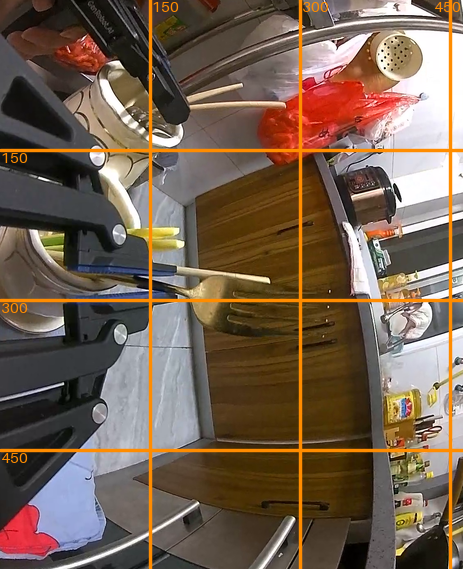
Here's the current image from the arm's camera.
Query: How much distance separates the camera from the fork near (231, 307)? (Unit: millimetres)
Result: 108 mm
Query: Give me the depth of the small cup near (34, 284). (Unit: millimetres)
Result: 104 mm
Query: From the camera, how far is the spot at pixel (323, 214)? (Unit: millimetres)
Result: 925 mm
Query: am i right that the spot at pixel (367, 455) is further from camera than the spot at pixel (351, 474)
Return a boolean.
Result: True
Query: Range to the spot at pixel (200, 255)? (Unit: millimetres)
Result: 1195 mm
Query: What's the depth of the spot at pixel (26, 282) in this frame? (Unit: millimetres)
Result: 104 mm
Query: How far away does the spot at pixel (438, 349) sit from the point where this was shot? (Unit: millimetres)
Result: 1009 mm
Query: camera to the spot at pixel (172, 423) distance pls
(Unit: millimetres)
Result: 898 mm
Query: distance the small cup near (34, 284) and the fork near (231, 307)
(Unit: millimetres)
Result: 105 mm
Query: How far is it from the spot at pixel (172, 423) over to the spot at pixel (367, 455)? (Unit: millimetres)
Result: 740 mm
